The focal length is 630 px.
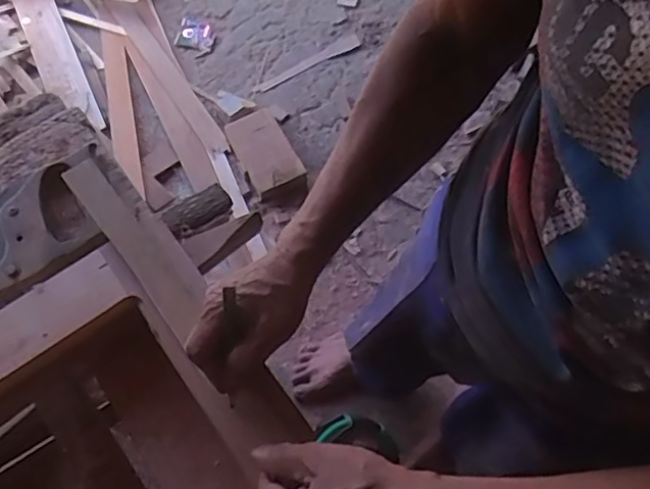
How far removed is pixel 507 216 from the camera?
1.323 feet

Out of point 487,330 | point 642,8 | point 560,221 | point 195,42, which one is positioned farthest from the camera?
point 195,42

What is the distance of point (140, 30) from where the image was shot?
1615mm

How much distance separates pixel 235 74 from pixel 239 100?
10.4 cm

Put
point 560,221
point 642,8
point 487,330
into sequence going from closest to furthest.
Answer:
point 642,8, point 560,221, point 487,330

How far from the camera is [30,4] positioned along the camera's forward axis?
1645 millimetres

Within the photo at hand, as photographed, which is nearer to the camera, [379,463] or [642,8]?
[642,8]

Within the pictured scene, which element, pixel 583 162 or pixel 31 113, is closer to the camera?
pixel 583 162

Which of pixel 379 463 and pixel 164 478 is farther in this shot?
pixel 164 478

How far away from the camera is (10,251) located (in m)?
0.635

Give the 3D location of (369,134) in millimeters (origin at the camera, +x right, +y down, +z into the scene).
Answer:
(34, -85, 487)

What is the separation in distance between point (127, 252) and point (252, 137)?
0.894 m

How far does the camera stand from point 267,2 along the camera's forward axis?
170.8 centimetres

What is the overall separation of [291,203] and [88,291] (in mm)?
872

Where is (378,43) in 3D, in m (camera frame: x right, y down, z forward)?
(0.140, -0.533, 1.660)

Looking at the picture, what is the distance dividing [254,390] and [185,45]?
1314 mm

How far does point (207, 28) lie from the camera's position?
1665 millimetres

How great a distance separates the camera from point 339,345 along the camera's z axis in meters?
1.320

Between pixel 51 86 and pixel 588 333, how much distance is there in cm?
150.3

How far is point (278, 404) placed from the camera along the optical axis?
541 millimetres

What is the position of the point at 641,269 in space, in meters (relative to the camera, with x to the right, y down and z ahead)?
(0.157, 0.012, 0.329)

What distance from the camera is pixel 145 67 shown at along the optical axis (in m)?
1.591

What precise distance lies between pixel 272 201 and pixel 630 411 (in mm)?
1107
